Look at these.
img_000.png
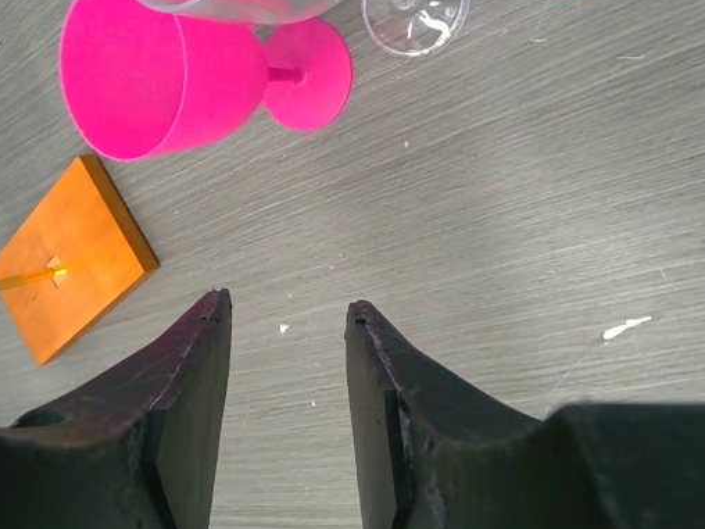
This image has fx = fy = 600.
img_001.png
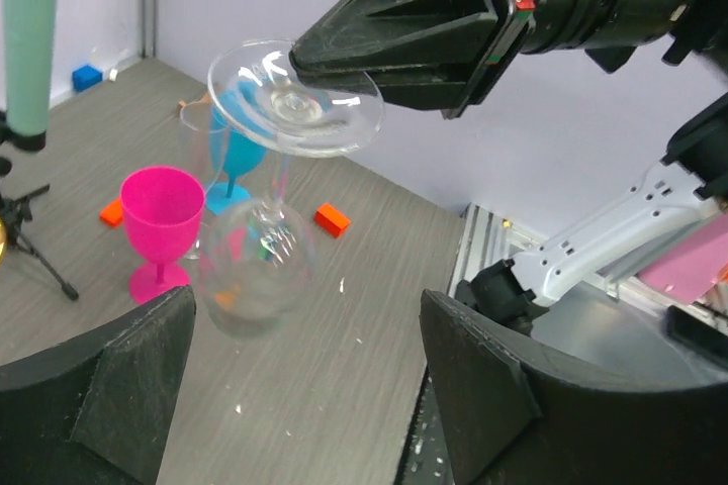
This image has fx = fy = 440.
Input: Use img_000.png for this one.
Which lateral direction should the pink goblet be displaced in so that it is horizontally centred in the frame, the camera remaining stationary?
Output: Right.
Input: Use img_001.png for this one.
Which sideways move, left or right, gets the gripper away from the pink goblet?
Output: Right.
